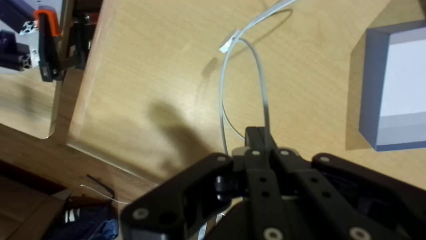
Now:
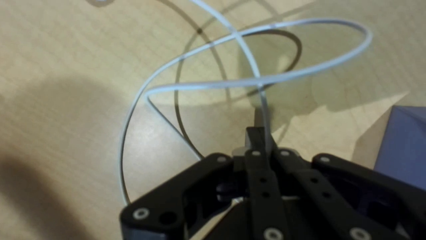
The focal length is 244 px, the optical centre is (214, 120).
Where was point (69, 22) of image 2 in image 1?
[191, 18]
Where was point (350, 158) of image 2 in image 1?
[350, 64]
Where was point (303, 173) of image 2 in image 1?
on the gripper
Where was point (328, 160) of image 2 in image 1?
on the gripper
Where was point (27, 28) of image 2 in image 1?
[169, 25]
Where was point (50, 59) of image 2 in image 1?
[181, 40]
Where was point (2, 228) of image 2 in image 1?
[154, 147]
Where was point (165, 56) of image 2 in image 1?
[241, 26]
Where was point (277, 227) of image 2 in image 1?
on the gripper
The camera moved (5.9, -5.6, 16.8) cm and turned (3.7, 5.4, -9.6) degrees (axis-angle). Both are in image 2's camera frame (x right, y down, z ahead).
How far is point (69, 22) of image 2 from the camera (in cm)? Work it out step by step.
Match in image 1: (191, 18)
Lens distortion: small
Without the rotation = (191, 18) rotated by (-3.7, -5.4, 9.6) degrees = (184, 31)
Shift in x = 184 - 69 = 115 px
Pixels from centre = 184 - 214 = -30 px
Depth = (focal length * move right - pixels from centre * move ahead) / shift = (244 * 5.9 - (-30) * 16.8) / 115 = (1439.6 - (-504)) / 115 = 1943.6 / 115 = 16.9 cm
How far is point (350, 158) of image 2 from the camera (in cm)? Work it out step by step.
Match in image 1: (350, 64)
Lens distortion: small
Without the rotation = (350, 64) rotated by (-3.7, -5.4, 9.6) degrees = (326, 103)
Shift in y = 103 - 158 = -55 px
Pixels from centre = 103 - 120 = -17 px
Depth = (focal length * move down - pixels from centre * move ahead) / shift = (244 * (-5.6) - (-17) * 16.8) / (-55) = (-1366.4 - (-285.6)) / (-55) = -1080.8 / (-55) = 19.7 cm
